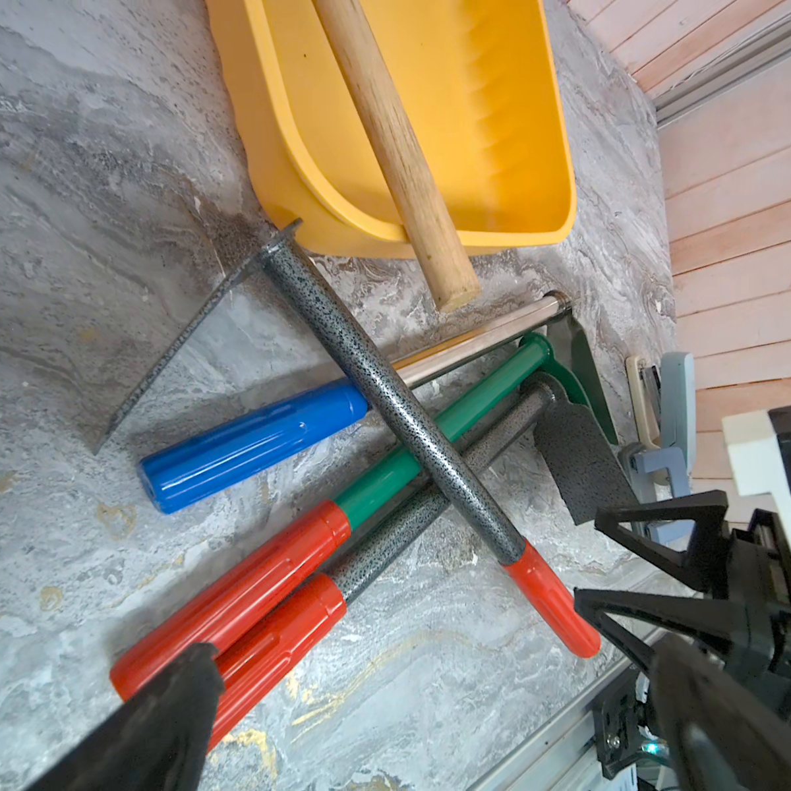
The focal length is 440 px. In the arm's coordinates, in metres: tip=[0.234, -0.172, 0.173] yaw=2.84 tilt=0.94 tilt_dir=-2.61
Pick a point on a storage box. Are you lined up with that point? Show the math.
Storage box: at (496, 136)
Where the gripper would land if it went straight down: (206, 565)
Error right in the image ≈ 0.189 m
Error up in the image ≈ 0.300 m
Image right, in the arm's axes = (cos(yaw), sin(yaw)) = (cos(2.84), sin(2.84)) = (-0.955, 0.297)
Image up, in the arm's axes = (-sin(yaw), cos(yaw)) = (-0.297, -0.955)
Move = error right · image right + error up · image up = 0.189 · (-0.955, 0.297) + 0.300 · (-0.297, -0.955) = (-0.270, -0.230) m
Target = tip + move = (0.234, -0.172) + (-0.270, -0.230) = (-0.036, -0.402) m
Distance to move = √((-0.270)² + (-0.230)²) = 0.355 m
Lined up (within 0.02 m)? 0.355 ≥ 0.02, so no
